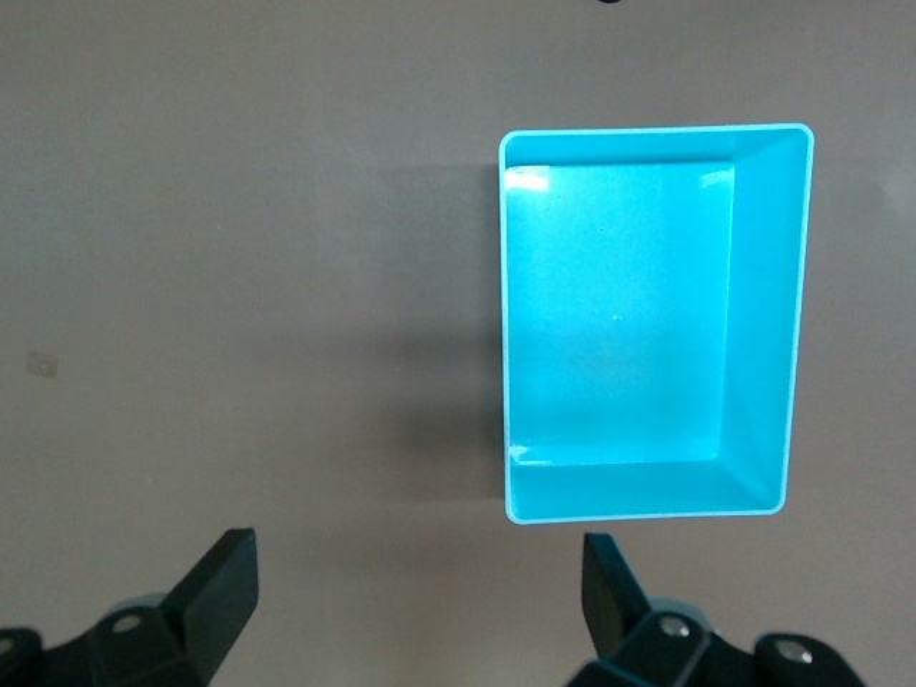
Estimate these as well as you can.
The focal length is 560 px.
Question: As the gripper's camera sees it, which way, up or down, to aim at the box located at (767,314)?
Answer: up

Question: Should you shift left or right to be lined up with the box?
Answer: right

Question: Along the gripper's pointing direction, would the box lie beyond a 60 cm advance? Return a boolean.
Answer: False

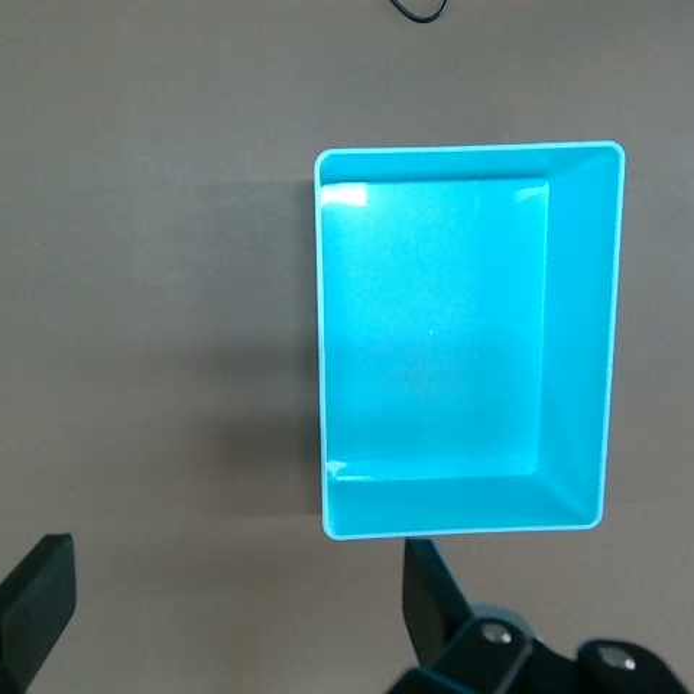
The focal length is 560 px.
Question: As the gripper's camera sees it, which way, up or down, to aim at the blue box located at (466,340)?
Answer: up

Question: Should you shift left or right to be lined up with the blue box?
Answer: right

Question: Along the gripper's pointing direction, would the blue box lie beyond a 100 cm advance? Return a boolean.
Answer: False

